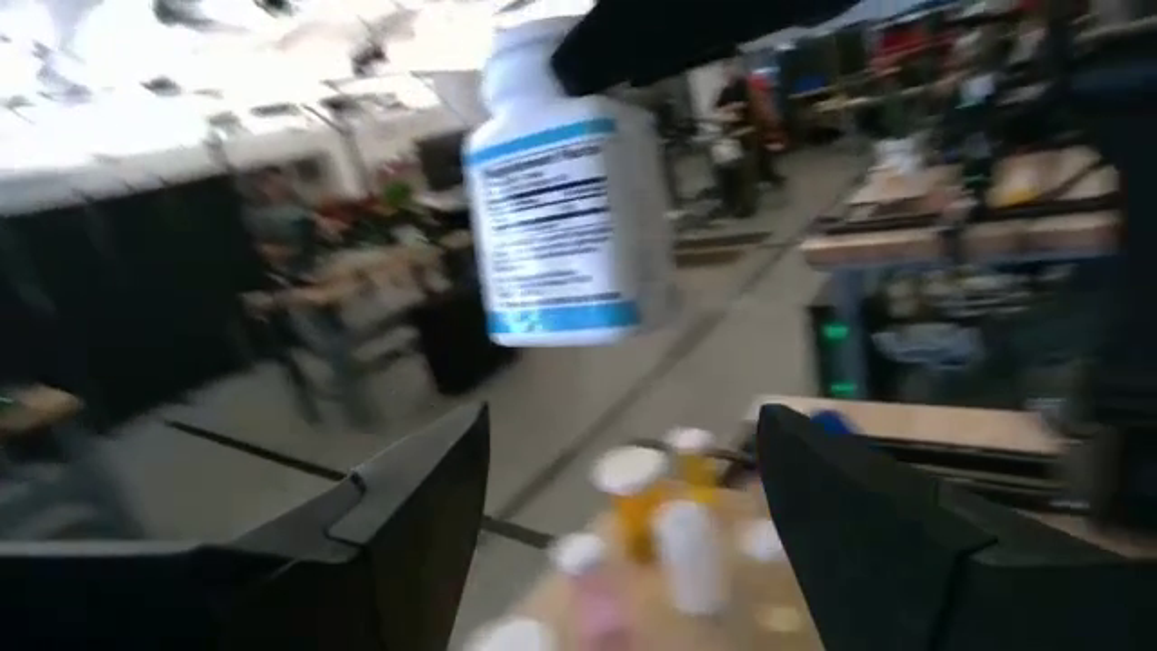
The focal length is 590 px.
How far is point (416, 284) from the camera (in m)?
3.686
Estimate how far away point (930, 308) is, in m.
2.039
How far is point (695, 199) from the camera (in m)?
5.737
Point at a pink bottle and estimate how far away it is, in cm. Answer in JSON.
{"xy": [581, 550], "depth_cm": 33.6}
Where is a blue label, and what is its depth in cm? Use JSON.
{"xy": [592, 127], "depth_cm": 15.1}
